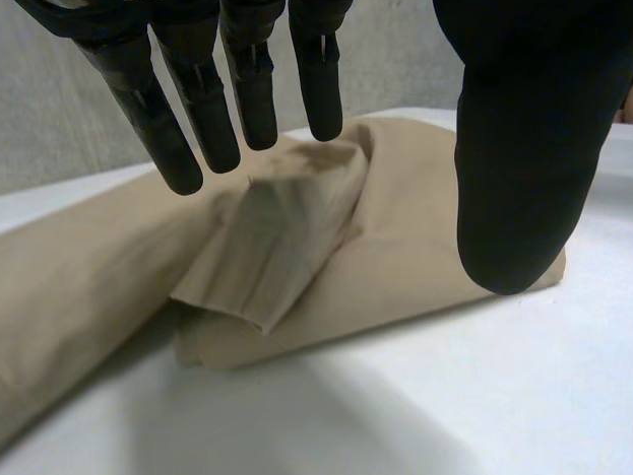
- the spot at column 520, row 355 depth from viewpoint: 25cm
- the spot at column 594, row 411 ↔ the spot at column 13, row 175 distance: 71cm
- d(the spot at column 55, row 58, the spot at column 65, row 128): 9cm
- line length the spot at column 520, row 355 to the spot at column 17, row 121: 67cm
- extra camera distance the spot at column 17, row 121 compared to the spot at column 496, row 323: 27cm
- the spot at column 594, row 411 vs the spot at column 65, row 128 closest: The spot at column 594, row 411
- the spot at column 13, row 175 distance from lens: 57cm
